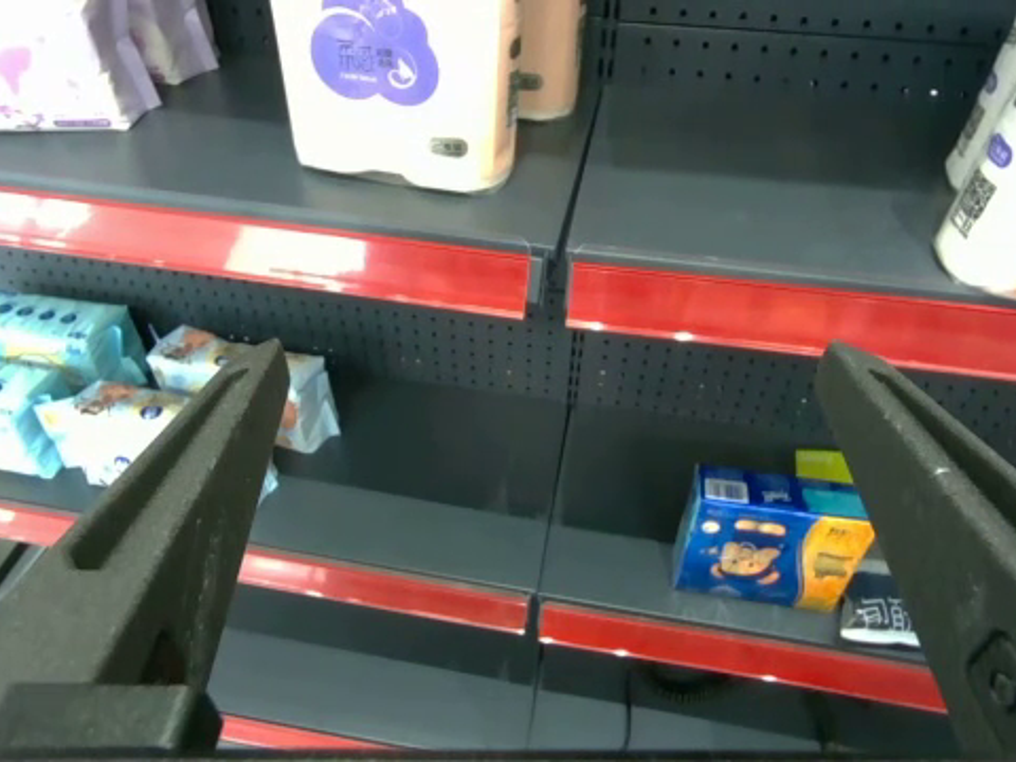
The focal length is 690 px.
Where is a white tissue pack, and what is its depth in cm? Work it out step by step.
Pixel: (394, 64)
Endpoints: (286, 96), (517, 96)
Apparent size = 517 - 286 = 231 px
Physical size ~ 14.9 cm
Distance from the camera = focal length * physical size / apparent size = 690 * 14.9 / 231 = 44.5 cm
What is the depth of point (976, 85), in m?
0.558
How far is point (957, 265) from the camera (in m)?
0.398
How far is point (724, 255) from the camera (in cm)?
40.7
